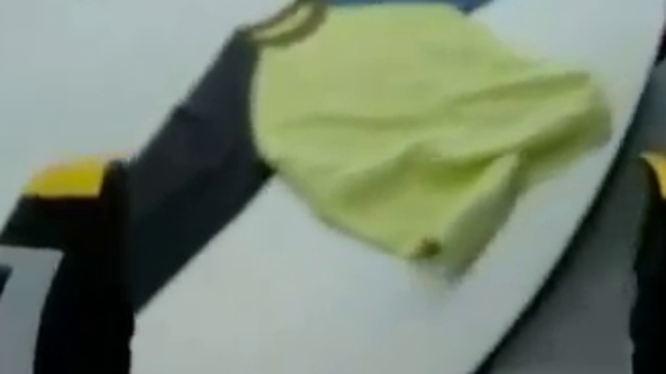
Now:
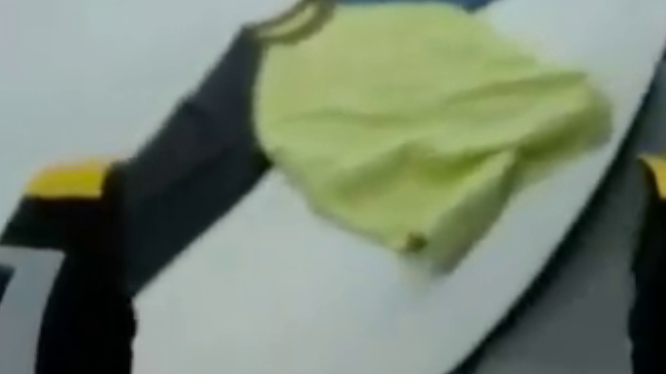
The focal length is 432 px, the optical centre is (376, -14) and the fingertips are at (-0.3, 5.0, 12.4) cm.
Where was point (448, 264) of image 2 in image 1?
[460, 270]
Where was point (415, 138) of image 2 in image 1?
[420, 142]
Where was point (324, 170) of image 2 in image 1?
[329, 177]
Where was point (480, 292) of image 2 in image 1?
[493, 296]
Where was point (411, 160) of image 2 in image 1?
[415, 165]
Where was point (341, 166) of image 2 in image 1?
[346, 172]
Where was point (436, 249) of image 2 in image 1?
[449, 255]
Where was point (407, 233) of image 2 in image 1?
[420, 239]
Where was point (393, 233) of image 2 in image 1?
[402, 240]
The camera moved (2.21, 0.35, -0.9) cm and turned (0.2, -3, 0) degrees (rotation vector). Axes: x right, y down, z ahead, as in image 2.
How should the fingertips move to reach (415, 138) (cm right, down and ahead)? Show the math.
Match in image 1: (420, 142)
Lens distortion: small
Without the rotation = (420, 142) rotated by (-0.2, 3, 0) degrees = (443, 145)
Parallax in x = 443 − 415 = 28 px
Pixels from centre = 443 − 376 = 67 px
Depth = (focal length × move right − pixels from centre × move ahead) / parallax = (432 × 2.21 − 67 × (-0.9)) / 28 = (954.72 − (-60.3)) / 28 = 1015.02 / 28 = 36.3 cm
Right of the camera ≈ 3.5 cm
Down from the camera ≈ 13.5 cm
From the fingertips = (right, down, depth) − fingertips = (3.5, 13.5, 36.3) − (-0.3, 5.0, 12.4) = (3.8, 8.5, 23.9) cm
Between the fingers? no
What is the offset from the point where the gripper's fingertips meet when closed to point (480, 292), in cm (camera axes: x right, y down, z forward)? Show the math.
Match in image 1: (493, 296)
Lens distortion: too large to triangulate
Depth ≈ 25.4 cm
Right of the camera ≈ 7.7 cm
Down from the camera ≈ 22.8 cm
From the fingertips = (right, down, depth) − fingertips = (7.7, 22.8, 25.4) − (-0.3, 5.0, 12.4) = (8.0, 17.8, 13.0) cm
Between the fingers? no
